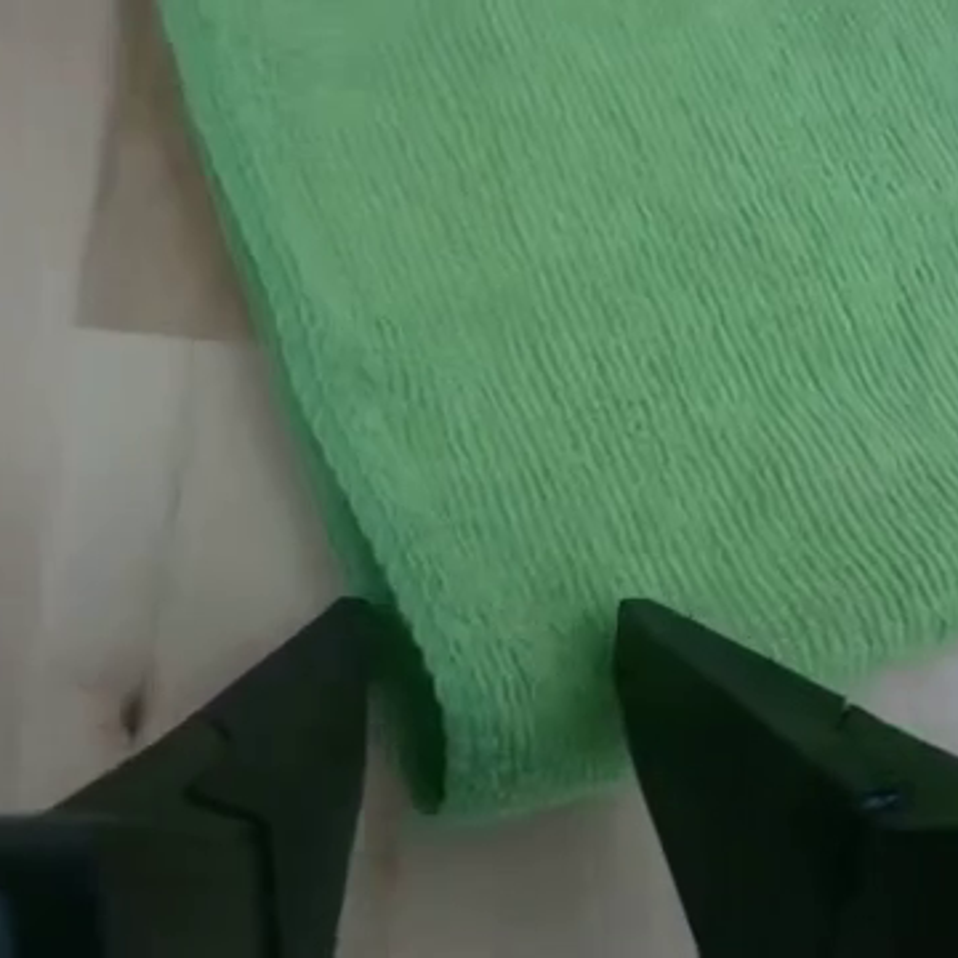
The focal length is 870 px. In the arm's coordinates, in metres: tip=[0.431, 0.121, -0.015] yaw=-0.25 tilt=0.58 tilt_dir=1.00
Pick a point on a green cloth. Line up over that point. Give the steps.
Green cloth: at (754, 283)
Spot straight below the gripper: (494, 628)
Offset right in the picture ~ 0.039 m
Offset up in the picture ~ 0.049 m
Picture right, in the arm's axes = (cos(yaw), sin(yaw)) = (cos(-0.25), sin(-0.25)) = (0.969, -0.247)
Picture up, in the arm's axes = (-sin(yaw), cos(yaw)) = (0.247, 0.969)
Move = offset right * picture right + offset up * picture up = 0.039 * (0.969, -0.247) + 0.049 * (0.247, 0.969) = (0.050, 0.038) m
New position = tip + move = (0.431, 0.121) + (0.050, 0.038) = (0.481, 0.159) m
Distance to move = sqrt(0.050**2 + 0.038**2) = 0.063 m
Already lined up (within 0.02 m)? 0.063 >= 0.02, so no
